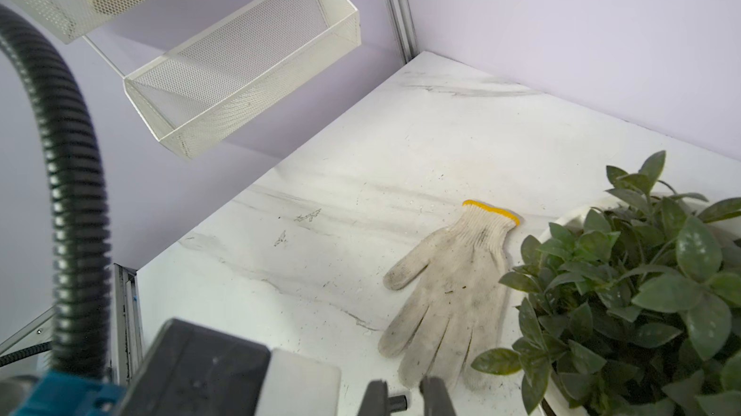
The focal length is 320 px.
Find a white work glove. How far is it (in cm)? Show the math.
Pixel: (447, 321)
Edge pixels: (384, 284), (503, 304)
Size in the image = √((503 − 384)² + (304 − 284)²) = 121 px
Physical size ≈ 14.4 cm
Distance from the camera = focal length × physical size ÷ size in the image = 320 × 14.4 ÷ 121 = 38.1 cm
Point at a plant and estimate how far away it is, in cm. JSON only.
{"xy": [733, 378], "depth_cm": 11.9}
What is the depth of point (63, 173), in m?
0.07
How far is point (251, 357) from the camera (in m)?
0.08
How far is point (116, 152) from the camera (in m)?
0.51
